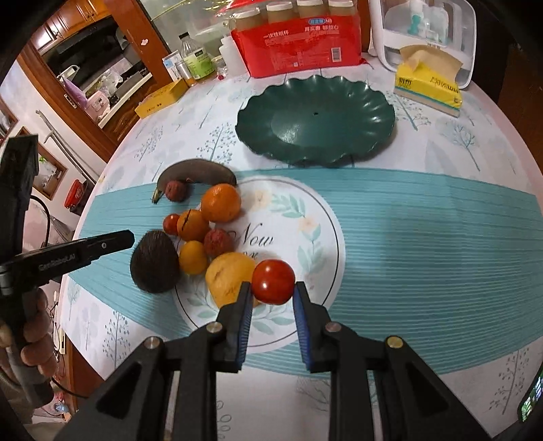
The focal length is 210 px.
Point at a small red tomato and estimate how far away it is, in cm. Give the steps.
Position in the image: (273, 281)
Endpoints: (269, 304), (276, 259)
Apparent span = √((276 - 269)² + (304 - 259)²) = 46 px
True span ≈ 2.6 cm
Depth = focal length × true span / apparent span = 210 × 2.6 / 46 = 11.9 cm
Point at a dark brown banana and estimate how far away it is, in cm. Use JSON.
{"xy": [197, 174], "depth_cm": 25.6}
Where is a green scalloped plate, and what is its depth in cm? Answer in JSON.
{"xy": [315, 118], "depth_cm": 27.2}
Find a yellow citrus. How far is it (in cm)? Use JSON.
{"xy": [229, 277], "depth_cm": 15.5}
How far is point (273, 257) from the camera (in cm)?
20.7
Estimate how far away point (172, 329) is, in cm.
20.0
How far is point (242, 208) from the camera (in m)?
0.243
